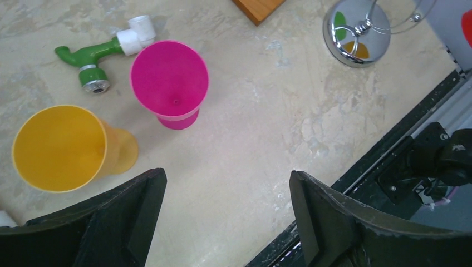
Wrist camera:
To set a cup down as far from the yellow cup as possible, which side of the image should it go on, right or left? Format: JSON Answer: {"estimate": "right"}
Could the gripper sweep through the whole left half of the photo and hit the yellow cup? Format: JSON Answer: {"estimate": "yes"}
